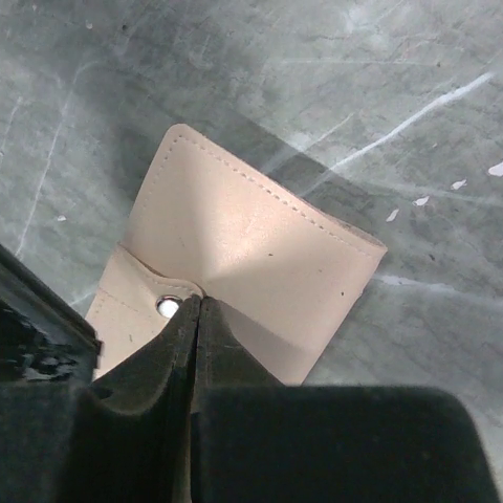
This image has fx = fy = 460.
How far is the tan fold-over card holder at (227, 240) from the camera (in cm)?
15.1
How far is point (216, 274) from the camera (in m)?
0.14
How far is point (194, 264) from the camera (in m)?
0.15
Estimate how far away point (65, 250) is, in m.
0.20
